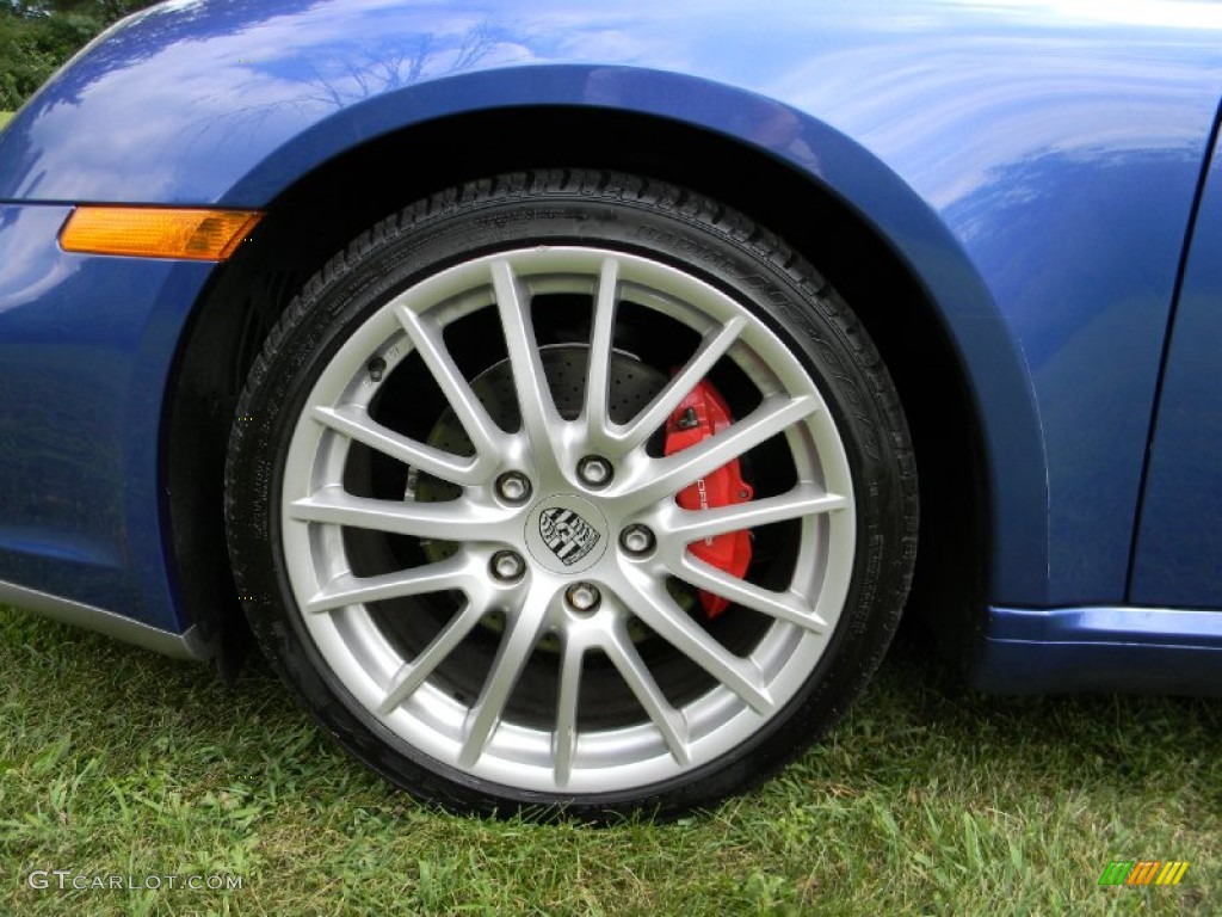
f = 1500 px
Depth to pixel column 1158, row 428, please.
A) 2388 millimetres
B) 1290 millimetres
B

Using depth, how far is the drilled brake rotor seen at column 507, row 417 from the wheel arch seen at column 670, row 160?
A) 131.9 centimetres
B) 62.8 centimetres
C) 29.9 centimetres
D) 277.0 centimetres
C

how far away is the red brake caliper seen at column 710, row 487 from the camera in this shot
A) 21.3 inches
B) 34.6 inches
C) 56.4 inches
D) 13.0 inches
C

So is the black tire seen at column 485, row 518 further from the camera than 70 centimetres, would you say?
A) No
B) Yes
B

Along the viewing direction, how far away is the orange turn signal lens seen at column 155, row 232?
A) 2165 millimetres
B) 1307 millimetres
B

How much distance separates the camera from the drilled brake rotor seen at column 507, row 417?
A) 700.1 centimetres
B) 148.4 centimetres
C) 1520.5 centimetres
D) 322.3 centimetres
B

